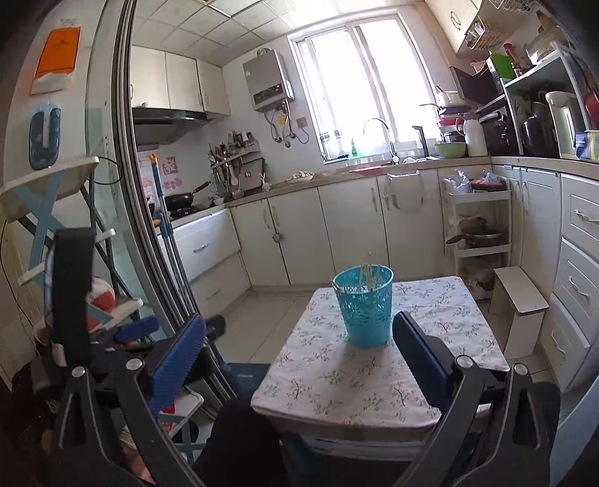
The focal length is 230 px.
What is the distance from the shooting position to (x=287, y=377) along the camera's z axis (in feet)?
1.447

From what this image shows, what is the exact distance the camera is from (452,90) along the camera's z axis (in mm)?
1183

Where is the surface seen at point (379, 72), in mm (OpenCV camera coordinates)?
(673, -1501, 1413)

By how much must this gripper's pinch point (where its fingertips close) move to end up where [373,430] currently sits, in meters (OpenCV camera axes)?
(0.121, 0.261, 0.153)

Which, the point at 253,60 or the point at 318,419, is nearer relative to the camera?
the point at 318,419

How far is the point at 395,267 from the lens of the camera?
138.2 centimetres

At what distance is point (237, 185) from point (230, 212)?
452mm

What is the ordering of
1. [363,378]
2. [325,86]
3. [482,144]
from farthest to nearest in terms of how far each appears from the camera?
[325,86] → [482,144] → [363,378]

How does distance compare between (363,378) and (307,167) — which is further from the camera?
(307,167)

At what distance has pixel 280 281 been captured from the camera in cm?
176.5

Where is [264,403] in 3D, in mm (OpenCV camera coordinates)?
(-69, 297, 374)

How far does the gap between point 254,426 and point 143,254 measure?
0.482 m

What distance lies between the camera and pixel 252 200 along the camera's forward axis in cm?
158.7

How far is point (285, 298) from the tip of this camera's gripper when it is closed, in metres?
1.605

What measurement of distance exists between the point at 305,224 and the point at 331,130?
91.8 centimetres

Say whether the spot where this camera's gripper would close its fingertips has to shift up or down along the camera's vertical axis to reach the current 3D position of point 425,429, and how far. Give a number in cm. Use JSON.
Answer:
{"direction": "down", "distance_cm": 24.8}

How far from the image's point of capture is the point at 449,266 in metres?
1.095

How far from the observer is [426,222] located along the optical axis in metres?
1.201

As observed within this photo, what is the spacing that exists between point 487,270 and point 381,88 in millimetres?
1583

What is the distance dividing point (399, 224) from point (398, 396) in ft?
3.665

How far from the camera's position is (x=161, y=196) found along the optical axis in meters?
0.646

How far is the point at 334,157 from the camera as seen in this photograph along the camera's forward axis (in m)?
1.847

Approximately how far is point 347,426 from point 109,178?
767 millimetres

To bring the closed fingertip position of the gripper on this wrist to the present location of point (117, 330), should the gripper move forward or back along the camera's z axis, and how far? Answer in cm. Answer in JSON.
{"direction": "forward", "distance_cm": 2.9}

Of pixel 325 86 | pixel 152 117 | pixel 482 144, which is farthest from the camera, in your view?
pixel 325 86

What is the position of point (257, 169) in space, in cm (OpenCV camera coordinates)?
(-38.5, -73.6, 197.1)

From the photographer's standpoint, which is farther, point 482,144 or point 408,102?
point 408,102
